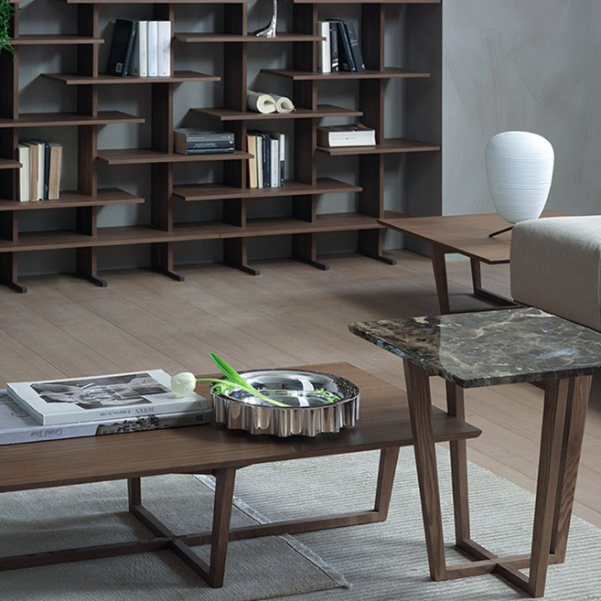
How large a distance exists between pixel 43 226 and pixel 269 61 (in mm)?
1369

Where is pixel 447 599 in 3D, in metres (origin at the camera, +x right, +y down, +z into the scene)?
(0.29, 0.60, 4.26)

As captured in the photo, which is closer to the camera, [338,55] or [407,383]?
[407,383]

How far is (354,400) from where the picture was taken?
14.3 feet

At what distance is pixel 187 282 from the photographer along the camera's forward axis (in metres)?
9.48

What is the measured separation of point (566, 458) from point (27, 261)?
5638mm

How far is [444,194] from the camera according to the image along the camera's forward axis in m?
10.3

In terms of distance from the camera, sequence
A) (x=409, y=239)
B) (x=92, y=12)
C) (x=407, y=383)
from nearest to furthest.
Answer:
(x=407, y=383) < (x=92, y=12) < (x=409, y=239)

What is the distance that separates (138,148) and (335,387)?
5.36 metres

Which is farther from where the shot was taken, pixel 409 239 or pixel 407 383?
pixel 409 239

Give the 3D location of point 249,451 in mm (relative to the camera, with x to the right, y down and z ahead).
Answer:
(-99, 291, 4124)

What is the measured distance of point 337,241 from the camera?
34.7ft

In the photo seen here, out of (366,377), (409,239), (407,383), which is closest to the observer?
(407,383)

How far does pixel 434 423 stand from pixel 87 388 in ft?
2.45

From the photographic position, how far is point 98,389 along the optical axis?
4571 mm

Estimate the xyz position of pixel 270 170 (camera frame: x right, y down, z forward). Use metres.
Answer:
(-0.14, -0.60, 9.85)

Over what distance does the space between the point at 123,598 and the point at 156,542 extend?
0.40 metres

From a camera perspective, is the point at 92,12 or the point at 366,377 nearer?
the point at 366,377

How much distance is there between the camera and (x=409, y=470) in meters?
5.55

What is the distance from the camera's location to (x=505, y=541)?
478 cm

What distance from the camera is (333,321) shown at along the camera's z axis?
27.3 feet

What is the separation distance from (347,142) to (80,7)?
1.49 metres

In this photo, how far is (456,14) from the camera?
10.1m
